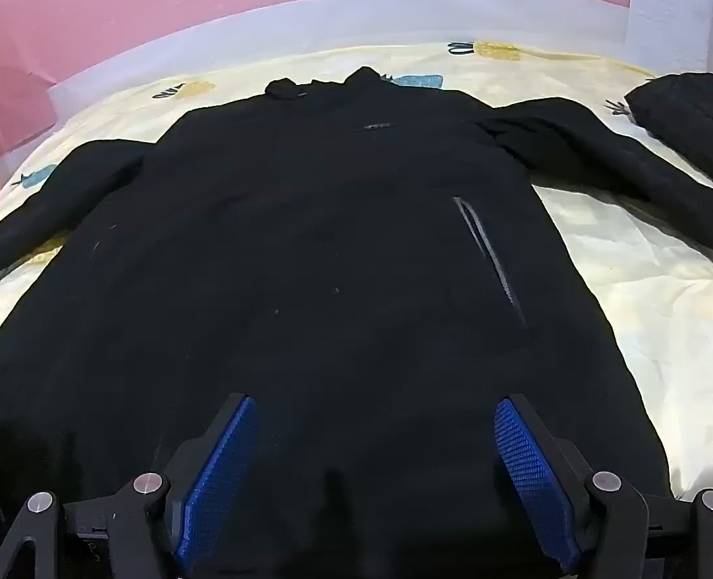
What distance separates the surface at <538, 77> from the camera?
67.0cm

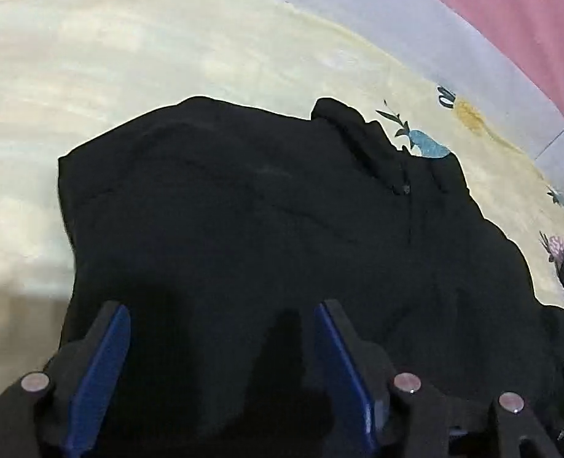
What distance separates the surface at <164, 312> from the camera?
16.7cm

